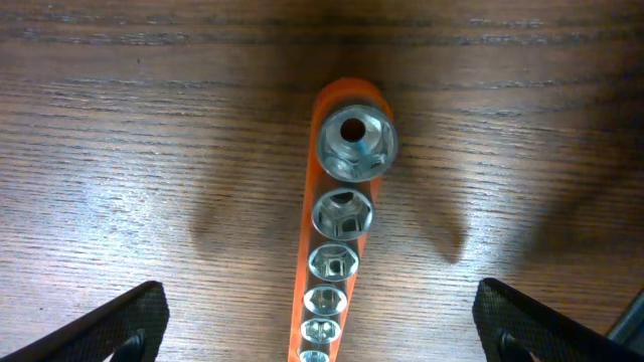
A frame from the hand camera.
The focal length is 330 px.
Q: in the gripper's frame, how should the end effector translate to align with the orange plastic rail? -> In the wrist camera view, aligning the jaws with the orange plastic rail takes a move of 7 millimeters to the right and 59 millimeters up.
